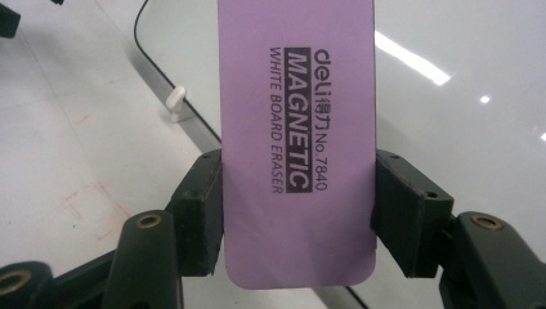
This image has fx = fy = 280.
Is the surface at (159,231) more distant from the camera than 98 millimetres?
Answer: no
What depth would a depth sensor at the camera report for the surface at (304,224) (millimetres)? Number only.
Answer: 93
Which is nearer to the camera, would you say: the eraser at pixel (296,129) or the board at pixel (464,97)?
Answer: eraser
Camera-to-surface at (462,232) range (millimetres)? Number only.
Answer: 62
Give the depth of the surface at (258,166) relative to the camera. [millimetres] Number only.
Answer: 91
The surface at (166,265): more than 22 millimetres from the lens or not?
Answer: yes
